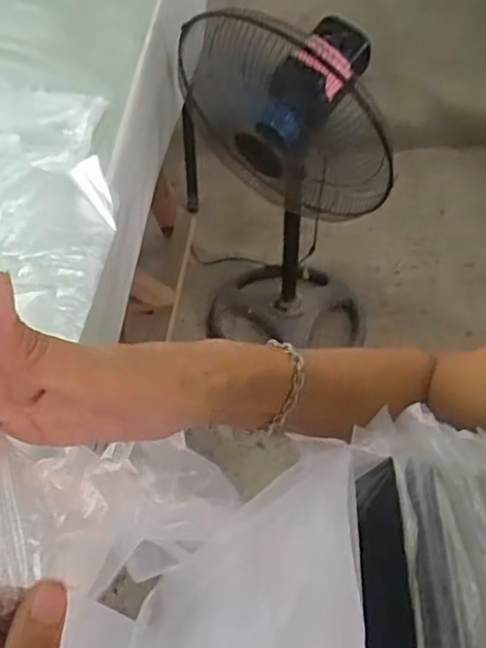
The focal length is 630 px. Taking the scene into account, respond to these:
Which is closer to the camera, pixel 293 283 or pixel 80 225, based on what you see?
pixel 80 225

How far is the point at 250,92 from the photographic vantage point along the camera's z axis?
917mm

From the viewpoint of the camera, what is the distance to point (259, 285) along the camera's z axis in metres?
1.58

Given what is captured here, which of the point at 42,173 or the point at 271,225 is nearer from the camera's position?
the point at 42,173

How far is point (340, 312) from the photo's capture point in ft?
4.83

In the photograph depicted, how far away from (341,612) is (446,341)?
51.66 inches

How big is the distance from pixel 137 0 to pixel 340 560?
3.044 ft

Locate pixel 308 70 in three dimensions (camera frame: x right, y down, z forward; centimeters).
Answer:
(9.1, -35.6, 89.4)

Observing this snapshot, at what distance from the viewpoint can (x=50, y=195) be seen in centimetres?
65.5

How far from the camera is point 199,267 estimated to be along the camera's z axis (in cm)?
159.3

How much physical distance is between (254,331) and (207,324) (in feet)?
0.43

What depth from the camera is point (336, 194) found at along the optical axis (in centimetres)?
107.9

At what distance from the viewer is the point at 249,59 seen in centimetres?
86.4

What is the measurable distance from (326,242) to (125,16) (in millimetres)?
783

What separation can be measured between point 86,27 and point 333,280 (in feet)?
2.76

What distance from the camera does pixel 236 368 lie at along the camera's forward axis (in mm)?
276

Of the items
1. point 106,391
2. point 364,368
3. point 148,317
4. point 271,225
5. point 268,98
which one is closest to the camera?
point 106,391

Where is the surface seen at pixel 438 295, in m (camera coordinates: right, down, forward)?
(0.487, -0.070, 1.575)

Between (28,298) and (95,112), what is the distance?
286 mm

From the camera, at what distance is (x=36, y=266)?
0.59 m

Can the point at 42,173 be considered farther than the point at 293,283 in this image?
No

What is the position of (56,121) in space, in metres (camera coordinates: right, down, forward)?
(-0.217, -0.236, 0.729)

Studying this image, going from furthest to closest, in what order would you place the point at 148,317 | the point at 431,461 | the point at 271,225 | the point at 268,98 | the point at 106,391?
the point at 271,225
the point at 148,317
the point at 268,98
the point at 431,461
the point at 106,391
